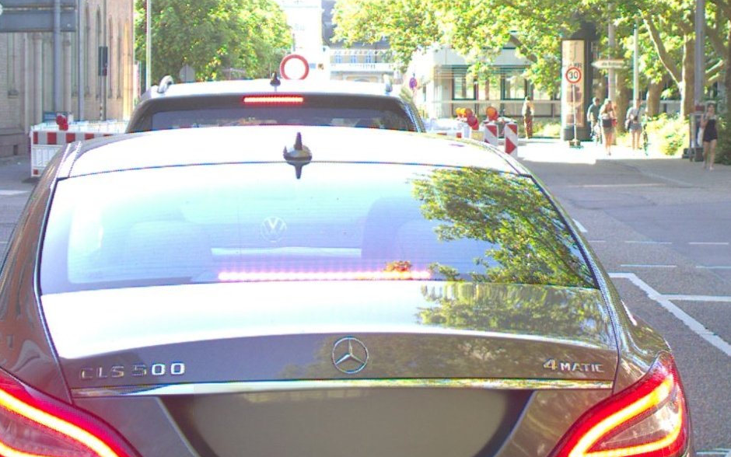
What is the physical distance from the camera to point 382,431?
5770mm

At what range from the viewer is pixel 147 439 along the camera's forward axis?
18.6ft

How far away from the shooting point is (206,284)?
6157 millimetres

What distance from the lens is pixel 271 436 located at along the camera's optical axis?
572cm

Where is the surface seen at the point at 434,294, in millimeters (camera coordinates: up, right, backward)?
(-151, 160, -6204)

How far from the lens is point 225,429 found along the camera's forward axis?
225 inches

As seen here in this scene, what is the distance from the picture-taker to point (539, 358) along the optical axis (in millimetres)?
5852

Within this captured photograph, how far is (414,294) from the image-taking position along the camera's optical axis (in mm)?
6227

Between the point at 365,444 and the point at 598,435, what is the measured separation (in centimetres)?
52

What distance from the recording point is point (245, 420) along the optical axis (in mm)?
5744

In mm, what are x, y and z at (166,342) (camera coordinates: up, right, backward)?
(-242, -425, -5720)

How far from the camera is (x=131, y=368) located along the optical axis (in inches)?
224

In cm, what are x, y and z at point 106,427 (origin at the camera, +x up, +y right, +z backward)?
(-42, -55, -566)

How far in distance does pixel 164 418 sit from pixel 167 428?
7 cm
